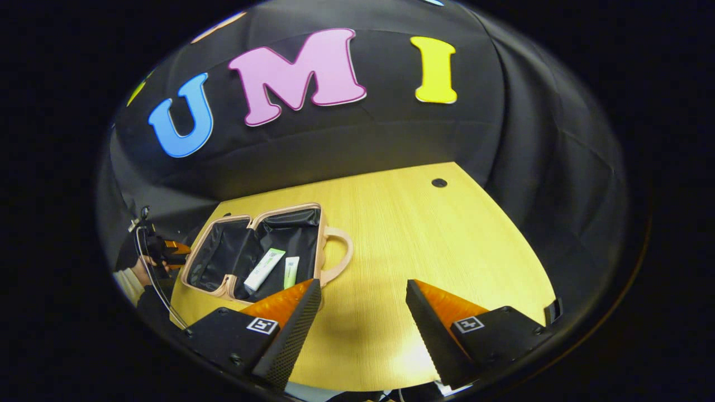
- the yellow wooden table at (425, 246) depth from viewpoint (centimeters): 39.7
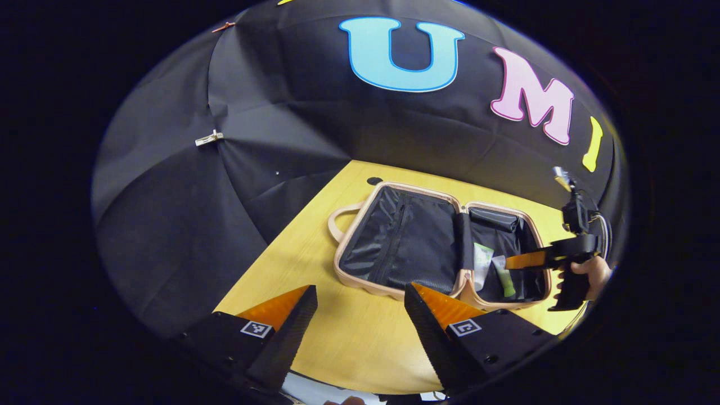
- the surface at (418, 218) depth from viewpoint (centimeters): 41.5
